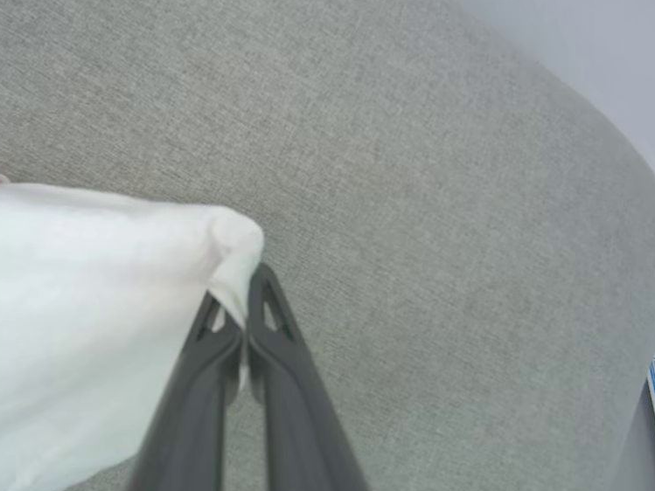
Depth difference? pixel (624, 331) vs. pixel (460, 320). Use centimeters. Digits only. 6.2
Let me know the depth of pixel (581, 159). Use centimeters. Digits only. 28.9
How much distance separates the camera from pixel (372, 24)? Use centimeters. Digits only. 22.6
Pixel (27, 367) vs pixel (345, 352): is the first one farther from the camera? no
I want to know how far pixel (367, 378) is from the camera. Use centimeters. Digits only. 20.7
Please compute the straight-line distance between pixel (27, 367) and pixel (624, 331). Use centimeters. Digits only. 32.4
